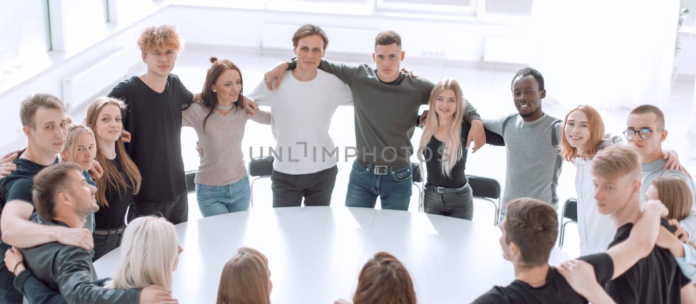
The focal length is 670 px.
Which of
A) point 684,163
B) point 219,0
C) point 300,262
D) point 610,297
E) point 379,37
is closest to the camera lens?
point 610,297

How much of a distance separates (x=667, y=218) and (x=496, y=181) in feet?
5.36

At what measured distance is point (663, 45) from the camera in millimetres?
7867

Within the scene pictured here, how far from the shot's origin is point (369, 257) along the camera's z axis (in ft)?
11.0

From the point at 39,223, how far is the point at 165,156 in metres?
1.15

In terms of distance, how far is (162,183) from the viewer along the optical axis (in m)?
3.80

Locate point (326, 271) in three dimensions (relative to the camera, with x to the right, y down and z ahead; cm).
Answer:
(-10, 57, 322)

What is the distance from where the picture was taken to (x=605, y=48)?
26.1 ft

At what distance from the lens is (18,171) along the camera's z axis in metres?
3.03

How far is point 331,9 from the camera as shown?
10.2 metres

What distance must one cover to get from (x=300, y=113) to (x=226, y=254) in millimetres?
1086

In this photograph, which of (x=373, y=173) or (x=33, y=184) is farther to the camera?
(x=373, y=173)

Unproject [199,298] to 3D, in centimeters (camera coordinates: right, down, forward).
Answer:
(-65, 64, 296)

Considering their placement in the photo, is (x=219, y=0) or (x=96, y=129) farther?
(x=219, y=0)

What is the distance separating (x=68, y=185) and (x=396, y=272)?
136cm

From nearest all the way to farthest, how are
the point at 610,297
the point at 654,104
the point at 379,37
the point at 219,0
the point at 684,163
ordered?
the point at 610,297 → the point at 379,37 → the point at 684,163 → the point at 654,104 → the point at 219,0

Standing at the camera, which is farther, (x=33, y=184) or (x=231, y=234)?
(x=231, y=234)

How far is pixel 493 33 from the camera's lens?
9539 mm

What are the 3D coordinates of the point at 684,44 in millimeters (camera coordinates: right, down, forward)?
(4491, -1439, 9008)

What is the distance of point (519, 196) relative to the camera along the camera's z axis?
392 cm

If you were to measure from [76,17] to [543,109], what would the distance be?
555 cm

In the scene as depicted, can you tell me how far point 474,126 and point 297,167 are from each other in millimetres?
1091

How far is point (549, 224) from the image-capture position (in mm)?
2316
